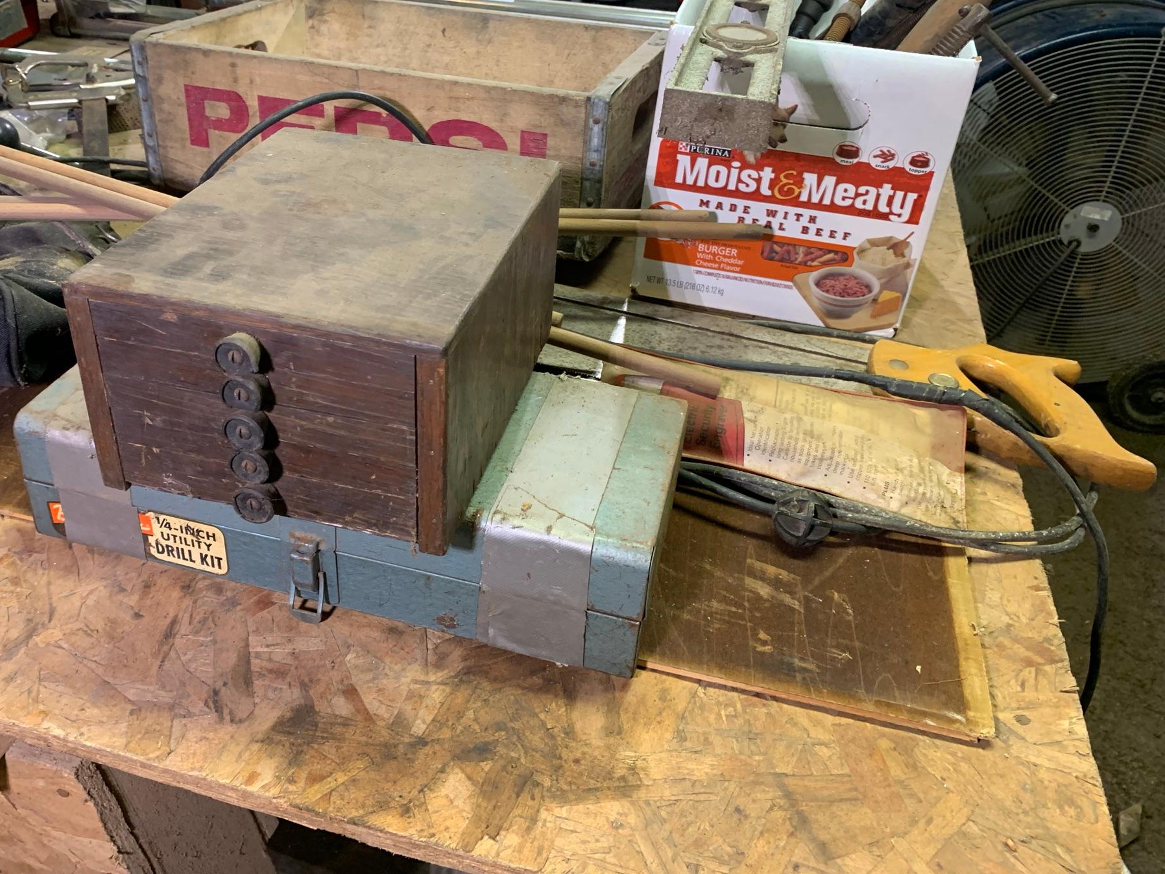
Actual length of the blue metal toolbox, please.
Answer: 334 mm
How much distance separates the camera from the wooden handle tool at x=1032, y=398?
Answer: 795 mm
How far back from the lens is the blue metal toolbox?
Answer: 624 mm
